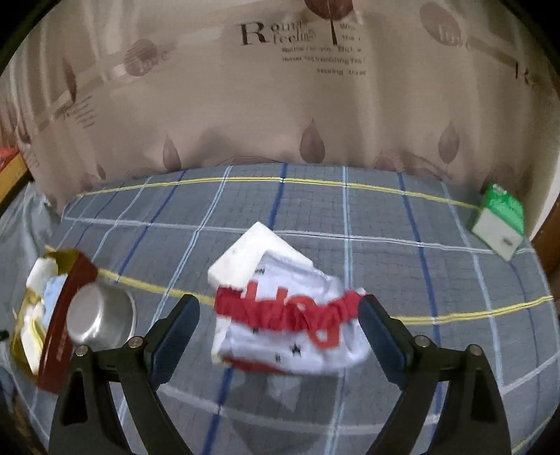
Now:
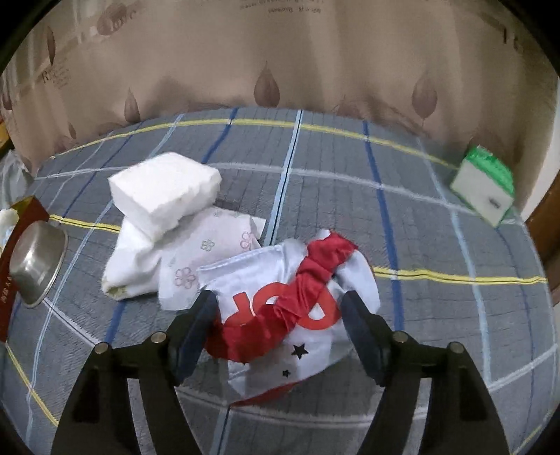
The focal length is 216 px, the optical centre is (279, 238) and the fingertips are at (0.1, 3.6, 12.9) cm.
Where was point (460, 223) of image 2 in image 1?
[480, 265]
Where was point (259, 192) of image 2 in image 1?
[330, 261]
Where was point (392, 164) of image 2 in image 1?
[426, 217]
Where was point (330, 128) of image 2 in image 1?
[373, 185]
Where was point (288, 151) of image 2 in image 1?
[344, 215]
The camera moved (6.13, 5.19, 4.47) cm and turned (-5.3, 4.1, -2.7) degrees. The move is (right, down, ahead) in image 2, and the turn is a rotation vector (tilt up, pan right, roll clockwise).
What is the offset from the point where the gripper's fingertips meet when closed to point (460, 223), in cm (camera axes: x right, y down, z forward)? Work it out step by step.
Same point in image 1: (480, 265)
Lens distortion: too large to triangulate
Depth ≈ 19.4 cm
Right of the camera ≈ 22.1 cm
Down from the camera ≈ -1.8 cm
Offset = (right, down, depth) − fingertips = (22.1, -1.8, 19.4) − (0.1, 3.6, 12.9) = (22.0, -5.4, 6.5) cm
Between the fingers? no
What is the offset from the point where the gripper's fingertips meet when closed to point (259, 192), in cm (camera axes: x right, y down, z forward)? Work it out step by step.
Same point in image 1: (330, 261)
Lens distortion: small
With the camera's turn undone = (330, 261) rotated by (5.3, -4.1, 2.7) degrees = (313, 243)
Disparity in x = 313 − 259 = 54 px
Pixels from centre = 313 − 279 = 34 px
Depth = (focal length × move right − pixels from centre × move ahead) ÷ disparity = (216 × 6.13 − 34 × 4.47) ÷ 54 = (1324.08 − 151.98) ÷ 54 = 1172.1 ÷ 54 = 21.7 cm
Right of the camera = (x − centre x) × depth ÷ focal length = (259 − 279) × 21.7 ÷ 216 = -2.0 cm
Down from the camera = (y − centre y) × depth ÷ focal length = (192 − 238) × 21.7 ÷ 216 = -4.6 cm
Offset = (right, down, depth) − fingertips = (-2.0, -4.6, 21.7) − (0.1, 3.6, 12.9) = (-2.1, -8.2, 8.8) cm
Between the fingers? no
